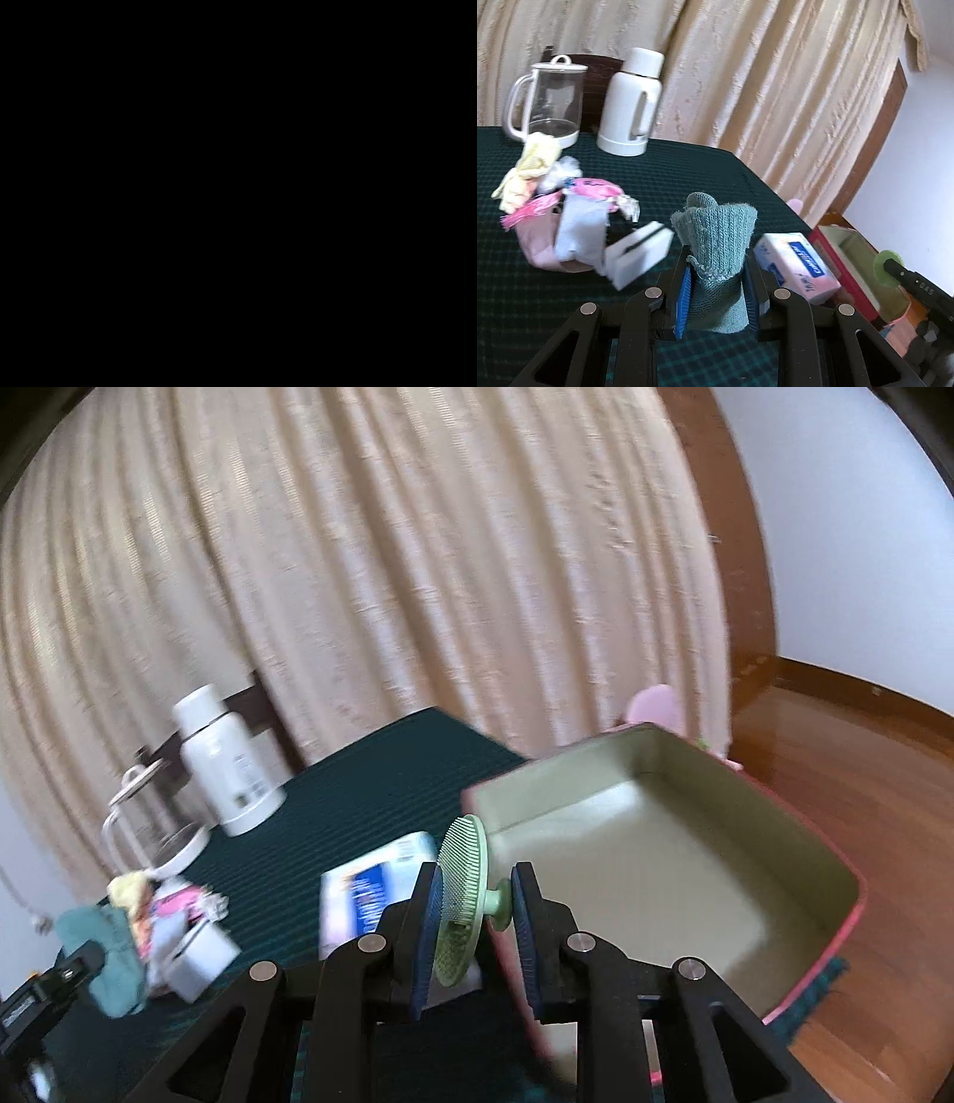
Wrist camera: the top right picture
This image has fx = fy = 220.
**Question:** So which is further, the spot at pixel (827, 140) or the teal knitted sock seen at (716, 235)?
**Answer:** The spot at pixel (827, 140)

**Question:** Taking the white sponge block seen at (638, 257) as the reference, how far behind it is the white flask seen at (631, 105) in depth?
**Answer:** 0.198 m

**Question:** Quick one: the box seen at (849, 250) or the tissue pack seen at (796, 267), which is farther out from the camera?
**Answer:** The box

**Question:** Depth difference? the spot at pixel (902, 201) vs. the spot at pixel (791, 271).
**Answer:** 1.530 m

